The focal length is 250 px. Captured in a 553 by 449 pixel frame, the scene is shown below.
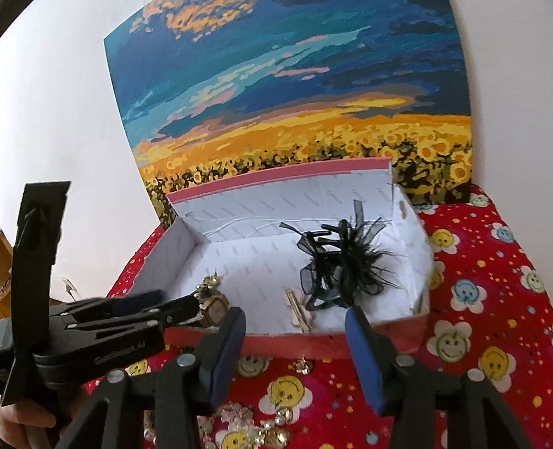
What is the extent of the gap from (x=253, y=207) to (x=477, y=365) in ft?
0.939

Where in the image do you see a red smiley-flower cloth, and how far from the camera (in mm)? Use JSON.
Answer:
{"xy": [498, 334], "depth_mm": 127}

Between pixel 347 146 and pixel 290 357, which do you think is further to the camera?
pixel 347 146

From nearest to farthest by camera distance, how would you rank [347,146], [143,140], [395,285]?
1. [395,285]
2. [347,146]
3. [143,140]

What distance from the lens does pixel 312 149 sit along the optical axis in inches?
11.88

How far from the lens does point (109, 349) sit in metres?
0.100

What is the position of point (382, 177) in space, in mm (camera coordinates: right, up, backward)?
(107, 50, -237)

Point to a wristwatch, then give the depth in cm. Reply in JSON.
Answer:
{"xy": [216, 307], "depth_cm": 22.1}

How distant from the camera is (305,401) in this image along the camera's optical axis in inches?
5.82

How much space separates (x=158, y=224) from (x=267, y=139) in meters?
0.342

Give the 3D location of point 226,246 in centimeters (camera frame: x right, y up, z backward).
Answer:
(-6.8, -2.9, -33.5)

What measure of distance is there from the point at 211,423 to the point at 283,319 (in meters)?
0.113

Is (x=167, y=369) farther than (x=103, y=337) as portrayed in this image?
No

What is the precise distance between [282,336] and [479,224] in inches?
10.44

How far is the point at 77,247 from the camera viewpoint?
0.678 meters

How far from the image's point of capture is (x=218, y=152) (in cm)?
33.4

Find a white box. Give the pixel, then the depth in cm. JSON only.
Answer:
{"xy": [285, 207], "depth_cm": 29.8}

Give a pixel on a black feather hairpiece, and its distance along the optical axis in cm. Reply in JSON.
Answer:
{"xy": [343, 268], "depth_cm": 18.8}

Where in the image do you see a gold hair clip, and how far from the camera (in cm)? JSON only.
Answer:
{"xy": [298, 309], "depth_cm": 20.9}

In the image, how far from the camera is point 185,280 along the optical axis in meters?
0.300

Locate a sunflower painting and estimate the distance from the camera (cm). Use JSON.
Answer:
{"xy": [293, 100], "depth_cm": 27.7}

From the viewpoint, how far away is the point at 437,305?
175mm

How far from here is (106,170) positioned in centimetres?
45.5
